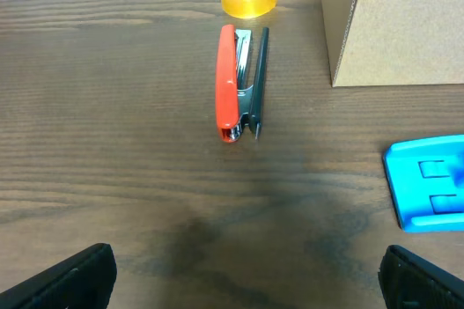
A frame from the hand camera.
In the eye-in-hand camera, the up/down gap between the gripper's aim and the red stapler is 2.2 cm up.
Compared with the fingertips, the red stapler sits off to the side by 0.4 cm left.
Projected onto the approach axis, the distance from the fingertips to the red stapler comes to 12.5 cm.
